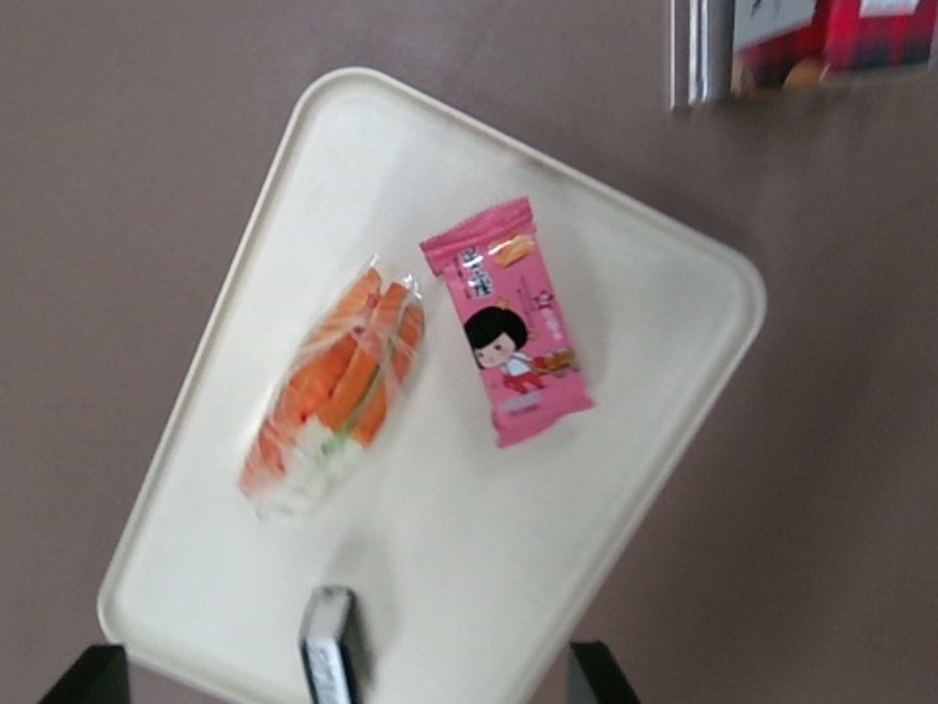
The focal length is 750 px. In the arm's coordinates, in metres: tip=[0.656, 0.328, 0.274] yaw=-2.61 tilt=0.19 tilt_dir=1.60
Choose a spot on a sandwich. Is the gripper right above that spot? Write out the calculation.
Sandwich: pixel (336, 392)
Where the gripper would land: (429, 348)
Offset right in the image ≈ -0.034 m
Offset up in the image ≈ 0.006 m, after correcting for the viewing angle (in raw pixels, the point is below the landing spot)
Image right, in the arm's axes = (cos(yaw), sin(yaw)) = (cos(-2.61), sin(-2.61)) = (-0.862, -0.507)
Image up, in the arm's axes = (-sin(yaw), cos(yaw)) = (0.507, -0.862)
Move = offset right × image right + offset up × image up = -0.034 × (-0.862, -0.507) + 0.006 × (0.507, -0.862) = (0.032, 0.012) m
Target = tip + move = (0.656, 0.328) + (0.032, 0.012) = (0.688, 0.340) m
Length of the move = √(0.032² + 0.012²) = 0.034 m
Lined up (within 0.02 m)? 0.034 ≥ 0.02, so no
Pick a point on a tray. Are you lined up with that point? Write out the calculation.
Tray: pixel (588, 489)
Where the gripper would land: (429, 348)
Offset right in the image ≈ 0.090 m
Offset up in the image ≈ -0.083 m
Image right, in the arm's axes = (cos(yaw), sin(yaw)) = (cos(-2.61), sin(-2.61)) = (-0.862, -0.507)
Image up, in the arm's axes = (-sin(yaw), cos(yaw)) = (0.507, -0.862)
Move = offset right × image right + offset up × image up = 0.090 × (-0.862, -0.507) + (-0.083) × (0.507, -0.862) = (-0.120, 0.026) m
Target = tip + move = (0.656, 0.328) + (-0.120, 0.026) = (0.536, 0.354) m
Length of the move = √((-0.120)² + 0.026²) = 0.123 m
Lined up (within 0.02 m)? 0.123 ≥ 0.02, so no
